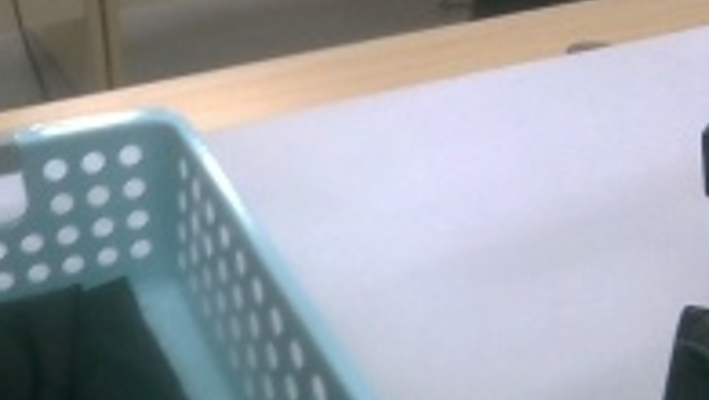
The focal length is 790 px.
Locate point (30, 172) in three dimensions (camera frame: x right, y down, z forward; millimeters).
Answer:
(-124, -11, 292)

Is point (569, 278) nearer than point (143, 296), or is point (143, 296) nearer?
point (143, 296)

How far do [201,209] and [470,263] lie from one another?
152mm

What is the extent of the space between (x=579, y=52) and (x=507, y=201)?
0.240m

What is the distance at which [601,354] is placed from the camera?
1.154 feet

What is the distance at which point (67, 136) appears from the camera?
0.960 ft

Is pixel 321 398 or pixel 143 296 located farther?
pixel 143 296

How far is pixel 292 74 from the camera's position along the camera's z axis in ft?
1.847

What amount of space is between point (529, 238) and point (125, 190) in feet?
0.668

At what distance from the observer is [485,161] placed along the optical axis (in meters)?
0.463

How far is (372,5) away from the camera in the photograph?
2.241 metres

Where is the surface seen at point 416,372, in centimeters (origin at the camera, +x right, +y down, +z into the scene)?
(2.5, 7.2, 33.0)

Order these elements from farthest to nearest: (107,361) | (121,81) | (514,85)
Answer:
(121,81)
(514,85)
(107,361)

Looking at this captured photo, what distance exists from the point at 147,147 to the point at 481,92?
272 mm

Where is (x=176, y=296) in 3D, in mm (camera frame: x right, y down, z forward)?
(-78, 42, 337)

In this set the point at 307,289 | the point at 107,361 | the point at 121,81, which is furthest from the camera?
the point at 121,81

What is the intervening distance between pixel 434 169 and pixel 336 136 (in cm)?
6.0

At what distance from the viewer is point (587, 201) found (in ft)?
1.448

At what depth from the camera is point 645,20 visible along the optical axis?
2.264 ft

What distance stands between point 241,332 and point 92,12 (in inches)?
54.60

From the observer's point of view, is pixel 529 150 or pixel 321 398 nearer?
pixel 321 398

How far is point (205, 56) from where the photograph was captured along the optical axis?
6.311 feet

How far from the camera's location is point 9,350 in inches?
10.64
